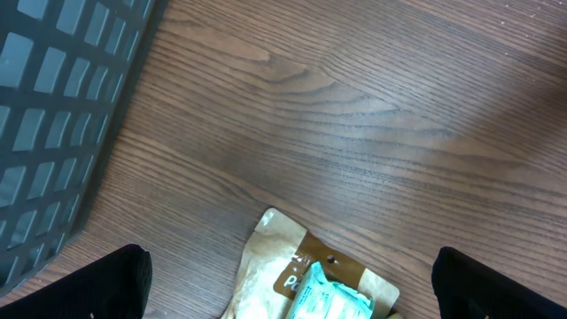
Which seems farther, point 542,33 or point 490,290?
point 542,33

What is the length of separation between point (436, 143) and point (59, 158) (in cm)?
31.2

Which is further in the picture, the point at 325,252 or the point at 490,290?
the point at 325,252

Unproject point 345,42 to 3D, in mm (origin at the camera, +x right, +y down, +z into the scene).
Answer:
(57, -111, 270)

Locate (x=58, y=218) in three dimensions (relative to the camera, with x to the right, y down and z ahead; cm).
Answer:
(-18.2, 4.7, 23.0)

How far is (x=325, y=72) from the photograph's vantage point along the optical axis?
0.893ft

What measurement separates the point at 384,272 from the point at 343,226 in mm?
62

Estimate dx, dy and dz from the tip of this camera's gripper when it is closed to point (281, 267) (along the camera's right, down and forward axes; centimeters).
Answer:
(-0.2, 6.5, 17.0)

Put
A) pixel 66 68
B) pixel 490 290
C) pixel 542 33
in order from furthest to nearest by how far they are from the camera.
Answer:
pixel 542 33
pixel 66 68
pixel 490 290

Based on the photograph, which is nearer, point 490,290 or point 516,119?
point 490,290

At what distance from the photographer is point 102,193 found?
287 mm

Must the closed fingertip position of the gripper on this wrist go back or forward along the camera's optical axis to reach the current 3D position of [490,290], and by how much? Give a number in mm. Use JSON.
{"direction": "back", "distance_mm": 28}

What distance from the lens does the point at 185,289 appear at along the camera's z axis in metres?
0.29

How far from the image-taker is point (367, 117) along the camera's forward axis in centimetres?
27.4

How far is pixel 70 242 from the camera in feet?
0.96

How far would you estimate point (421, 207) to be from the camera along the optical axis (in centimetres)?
27.8

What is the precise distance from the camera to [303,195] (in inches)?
11.05

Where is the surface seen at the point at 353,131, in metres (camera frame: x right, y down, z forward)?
(0.066, -0.027, 0.275)

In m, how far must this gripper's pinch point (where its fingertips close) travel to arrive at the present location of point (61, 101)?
0.18

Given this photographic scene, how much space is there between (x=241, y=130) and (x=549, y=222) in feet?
1.02

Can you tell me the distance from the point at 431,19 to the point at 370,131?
0.387 feet

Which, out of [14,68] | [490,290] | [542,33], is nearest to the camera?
[490,290]

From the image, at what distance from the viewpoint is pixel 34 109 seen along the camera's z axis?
0.16 m

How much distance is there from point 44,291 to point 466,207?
1.028ft

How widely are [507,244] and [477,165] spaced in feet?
0.27

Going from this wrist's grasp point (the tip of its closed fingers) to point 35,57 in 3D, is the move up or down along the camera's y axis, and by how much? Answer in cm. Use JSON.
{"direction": "up", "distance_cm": 8.7}

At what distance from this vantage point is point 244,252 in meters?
0.27
